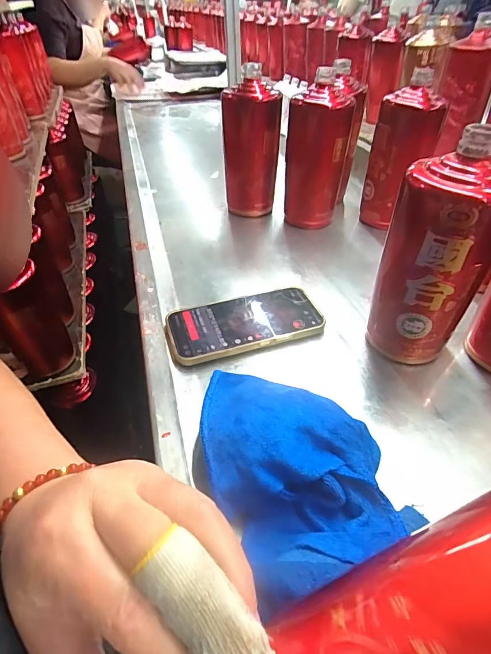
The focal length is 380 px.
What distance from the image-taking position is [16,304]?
49.4cm

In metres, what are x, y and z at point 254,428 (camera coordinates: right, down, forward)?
(0.006, 0.069, 0.257)

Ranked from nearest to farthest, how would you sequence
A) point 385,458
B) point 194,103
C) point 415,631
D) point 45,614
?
point 415,631
point 45,614
point 385,458
point 194,103

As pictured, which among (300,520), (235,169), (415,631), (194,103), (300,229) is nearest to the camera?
(415,631)

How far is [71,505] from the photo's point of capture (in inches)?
5.81

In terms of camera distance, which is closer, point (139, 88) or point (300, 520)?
point (300, 520)

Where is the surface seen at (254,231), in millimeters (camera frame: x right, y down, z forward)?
(14, -148, 581)

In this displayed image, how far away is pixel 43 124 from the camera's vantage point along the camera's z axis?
2.693 ft

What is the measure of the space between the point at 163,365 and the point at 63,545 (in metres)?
0.23

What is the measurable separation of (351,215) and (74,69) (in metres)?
1.12

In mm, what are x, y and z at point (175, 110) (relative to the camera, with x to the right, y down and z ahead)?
(-220, -681, 1180)

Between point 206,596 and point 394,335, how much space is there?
27.5cm

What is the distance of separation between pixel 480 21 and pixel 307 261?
0.44m

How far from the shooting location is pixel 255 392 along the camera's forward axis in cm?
29.6

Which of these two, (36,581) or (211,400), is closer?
(36,581)

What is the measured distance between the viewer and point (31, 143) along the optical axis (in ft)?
2.41

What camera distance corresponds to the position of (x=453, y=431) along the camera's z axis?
0.31m

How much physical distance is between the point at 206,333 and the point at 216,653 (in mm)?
281

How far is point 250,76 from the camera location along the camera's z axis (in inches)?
19.50

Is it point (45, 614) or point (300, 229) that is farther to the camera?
point (300, 229)

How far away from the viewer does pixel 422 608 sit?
0.13m

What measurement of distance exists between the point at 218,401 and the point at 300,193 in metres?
0.38

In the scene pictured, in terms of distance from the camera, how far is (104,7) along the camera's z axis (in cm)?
174.6
